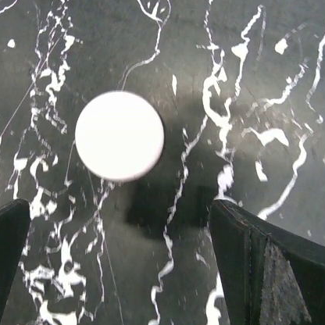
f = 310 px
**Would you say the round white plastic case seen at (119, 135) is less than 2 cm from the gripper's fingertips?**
no

